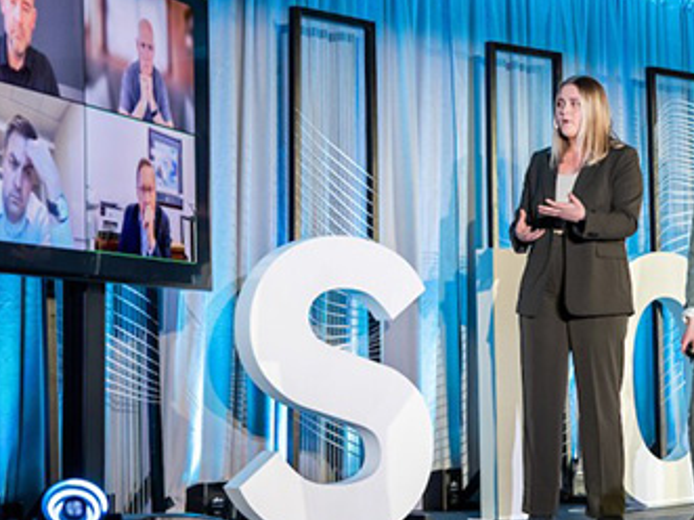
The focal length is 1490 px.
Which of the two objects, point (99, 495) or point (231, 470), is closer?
point (99, 495)

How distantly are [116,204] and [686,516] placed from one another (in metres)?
2.65

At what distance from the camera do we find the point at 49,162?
4137 millimetres

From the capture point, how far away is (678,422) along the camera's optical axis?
7.37m

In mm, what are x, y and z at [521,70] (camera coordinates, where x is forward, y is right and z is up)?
(6983, 819, 894)

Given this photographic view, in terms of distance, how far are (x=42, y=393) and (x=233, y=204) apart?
3.76 feet

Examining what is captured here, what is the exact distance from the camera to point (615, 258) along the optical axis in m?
4.75

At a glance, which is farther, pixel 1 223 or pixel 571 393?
pixel 571 393

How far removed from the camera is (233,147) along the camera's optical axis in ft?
19.5

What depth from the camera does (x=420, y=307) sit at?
6495 millimetres

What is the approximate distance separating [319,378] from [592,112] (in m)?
1.28

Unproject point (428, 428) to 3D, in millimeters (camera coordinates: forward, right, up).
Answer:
(5391, 296, -610)

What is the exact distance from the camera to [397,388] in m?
5.32

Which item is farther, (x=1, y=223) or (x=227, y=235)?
(x=227, y=235)

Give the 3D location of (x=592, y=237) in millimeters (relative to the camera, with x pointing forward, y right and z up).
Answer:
(4691, 777, 70)

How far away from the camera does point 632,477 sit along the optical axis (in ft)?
20.5

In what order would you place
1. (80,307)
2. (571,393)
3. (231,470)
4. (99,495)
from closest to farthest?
(99,495) → (80,307) → (231,470) → (571,393)

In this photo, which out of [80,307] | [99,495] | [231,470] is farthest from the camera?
[231,470]

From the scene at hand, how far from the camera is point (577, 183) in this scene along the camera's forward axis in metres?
4.82

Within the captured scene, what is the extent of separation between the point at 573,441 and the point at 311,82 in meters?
2.10

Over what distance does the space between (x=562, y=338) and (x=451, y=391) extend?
1.81 meters

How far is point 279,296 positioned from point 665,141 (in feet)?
10.3

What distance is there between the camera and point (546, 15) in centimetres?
712
